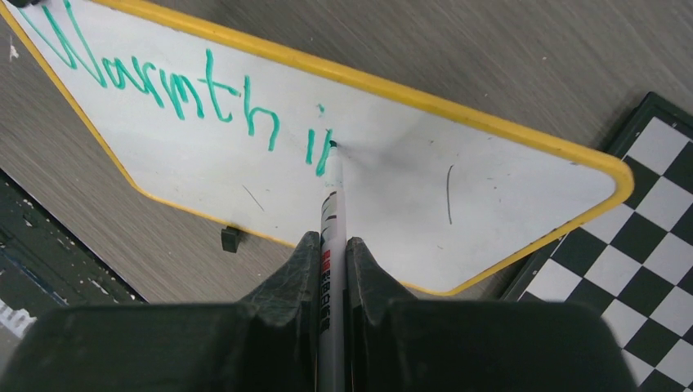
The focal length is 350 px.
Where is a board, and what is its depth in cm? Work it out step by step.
Pixel: (220, 112)
Edges: (40, 64), (557, 236)
Span in pixels = sqrt((557 - 40)**2 + (236 - 64)**2) = 545 px
Physical span ~ 29.2 cm
Distance = focal length * physical span / span in pixels = 350 * 29.2 / 545 = 18.8 cm
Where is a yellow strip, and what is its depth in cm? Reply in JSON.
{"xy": [215, 33], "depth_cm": 14.0}
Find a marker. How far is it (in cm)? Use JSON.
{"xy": [333, 222], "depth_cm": 13.4}
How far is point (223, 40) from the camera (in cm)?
14.2
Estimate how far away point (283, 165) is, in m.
0.210
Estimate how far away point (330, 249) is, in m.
0.123
